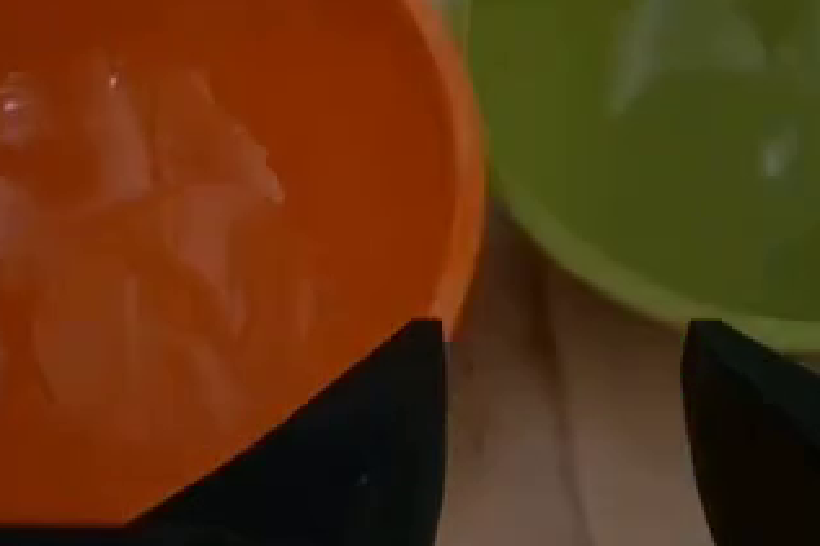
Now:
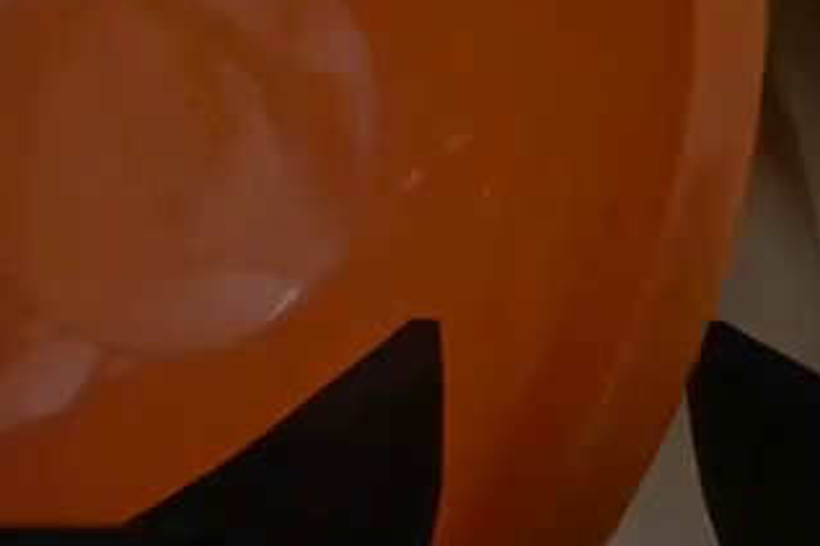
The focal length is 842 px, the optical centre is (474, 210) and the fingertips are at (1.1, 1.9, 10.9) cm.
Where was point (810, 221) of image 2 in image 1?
[565, 421]
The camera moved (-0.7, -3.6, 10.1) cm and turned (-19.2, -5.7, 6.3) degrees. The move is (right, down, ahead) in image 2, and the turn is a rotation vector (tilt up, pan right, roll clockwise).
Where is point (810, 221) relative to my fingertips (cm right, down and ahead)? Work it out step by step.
In image 1: (565, 421)
Lens distortion: small
With the camera's turn undone = (565, 421) rotated by (19.2, 5.7, -6.3) degrees = (655, 120)
Disparity in x = 655 − 810 = -155 px
Pixels from centre = 655 − 474 = 181 px
Depth = (focal length × move right − pixels from centre × move ahead) / disparity = (842 × (-0.7) − 181 × 10.1) / (-155) = (-589.4 − 1828.1) / (-155) = -2417.5 / (-155) = 15.6 cm
Right of the camera = (x − centre x) × depth / focal length = (810 − 474) × 15.6 / 842 = 6.2 cm
Down from the camera = (y − centre y) × depth / focal length = (221 − 210) × 15.6 / 842 = 0.2 cm
Offset = (right, down, depth) − fingertips = (6.2, 0.2, 15.6) − (1.1, 1.9, 10.9) = (5.1, -1.7, 4.7) cm
Between the fingers? no
